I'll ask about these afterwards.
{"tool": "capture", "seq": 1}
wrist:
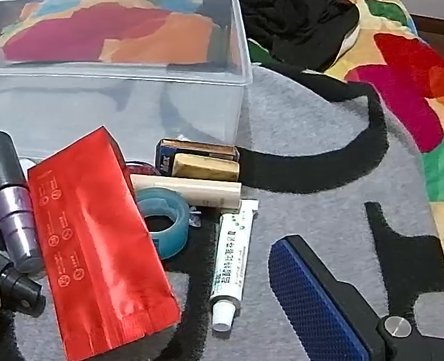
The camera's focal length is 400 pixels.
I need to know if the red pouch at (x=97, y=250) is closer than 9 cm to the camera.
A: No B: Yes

A

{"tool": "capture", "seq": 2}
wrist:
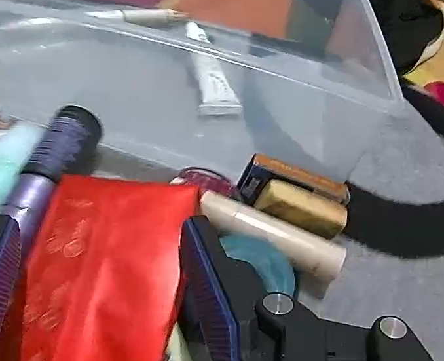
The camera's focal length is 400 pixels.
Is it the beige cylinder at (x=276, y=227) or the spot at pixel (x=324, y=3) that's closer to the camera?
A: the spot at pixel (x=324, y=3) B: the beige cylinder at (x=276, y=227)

B

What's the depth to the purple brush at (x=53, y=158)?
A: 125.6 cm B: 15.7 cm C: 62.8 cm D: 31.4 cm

B

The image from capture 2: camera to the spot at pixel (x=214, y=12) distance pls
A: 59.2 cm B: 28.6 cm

B

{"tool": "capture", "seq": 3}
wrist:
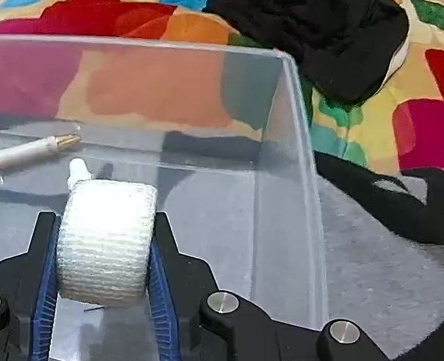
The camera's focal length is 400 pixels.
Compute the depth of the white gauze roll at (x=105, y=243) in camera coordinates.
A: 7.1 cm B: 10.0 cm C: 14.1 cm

B

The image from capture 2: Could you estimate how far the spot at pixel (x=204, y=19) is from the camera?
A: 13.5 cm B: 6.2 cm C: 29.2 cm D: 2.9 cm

C

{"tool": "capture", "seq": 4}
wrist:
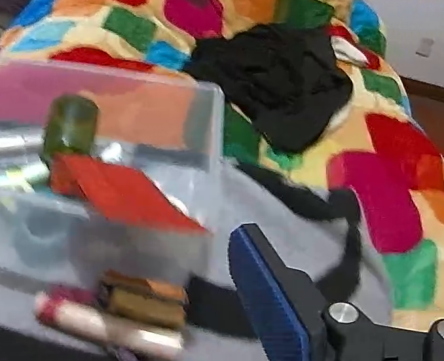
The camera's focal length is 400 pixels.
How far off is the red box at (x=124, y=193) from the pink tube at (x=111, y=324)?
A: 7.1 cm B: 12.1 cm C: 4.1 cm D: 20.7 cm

A

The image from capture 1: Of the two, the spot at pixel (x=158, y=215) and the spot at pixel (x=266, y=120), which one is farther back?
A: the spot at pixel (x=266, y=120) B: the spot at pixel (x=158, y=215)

A

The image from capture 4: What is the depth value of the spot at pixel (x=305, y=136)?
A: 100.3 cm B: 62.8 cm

B

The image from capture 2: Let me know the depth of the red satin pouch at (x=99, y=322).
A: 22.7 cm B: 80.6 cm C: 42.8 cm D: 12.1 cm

D

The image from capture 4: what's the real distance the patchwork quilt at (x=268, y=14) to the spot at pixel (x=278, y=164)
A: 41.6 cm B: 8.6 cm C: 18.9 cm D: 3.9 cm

A

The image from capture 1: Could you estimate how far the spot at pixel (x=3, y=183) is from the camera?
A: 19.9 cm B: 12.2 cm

A

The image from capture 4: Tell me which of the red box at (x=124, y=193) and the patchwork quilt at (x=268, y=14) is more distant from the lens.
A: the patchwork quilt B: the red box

A

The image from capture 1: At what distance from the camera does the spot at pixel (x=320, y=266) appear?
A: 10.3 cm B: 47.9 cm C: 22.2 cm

A

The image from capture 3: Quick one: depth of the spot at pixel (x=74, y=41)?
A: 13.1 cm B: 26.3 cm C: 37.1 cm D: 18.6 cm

D

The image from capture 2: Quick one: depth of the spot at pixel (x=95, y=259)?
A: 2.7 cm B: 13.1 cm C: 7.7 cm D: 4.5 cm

B

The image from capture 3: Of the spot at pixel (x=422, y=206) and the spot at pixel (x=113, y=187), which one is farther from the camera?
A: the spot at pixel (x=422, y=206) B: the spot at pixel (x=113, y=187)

A

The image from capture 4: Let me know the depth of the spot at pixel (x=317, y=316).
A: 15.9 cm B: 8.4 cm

B

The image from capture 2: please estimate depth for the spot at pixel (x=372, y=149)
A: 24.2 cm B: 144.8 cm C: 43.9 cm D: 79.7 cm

A

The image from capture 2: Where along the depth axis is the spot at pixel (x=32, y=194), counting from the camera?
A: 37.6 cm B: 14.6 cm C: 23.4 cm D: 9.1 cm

B

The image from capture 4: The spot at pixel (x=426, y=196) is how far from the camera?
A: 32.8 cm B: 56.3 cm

B

